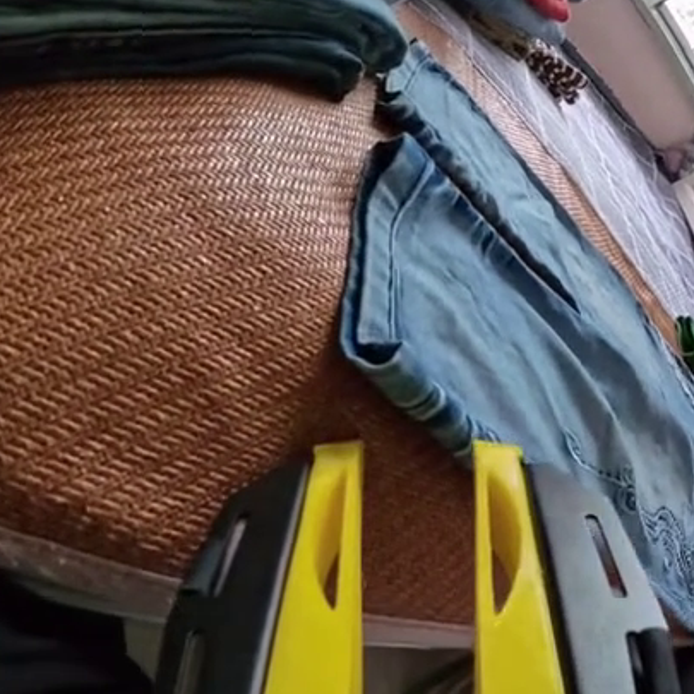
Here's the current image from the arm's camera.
lens-to-point 50,576 distance: 131 millimetres.
lens-to-point 72,545 distance: 133 millimetres.
lens-to-point 95,523 distance: 137 millimetres.
lens-to-point 189,427 distance: 164 millimetres.
lens-to-point 300,396 distance: 196 millimetres.
lens-to-point 432,521 distance: 228 millimetres.
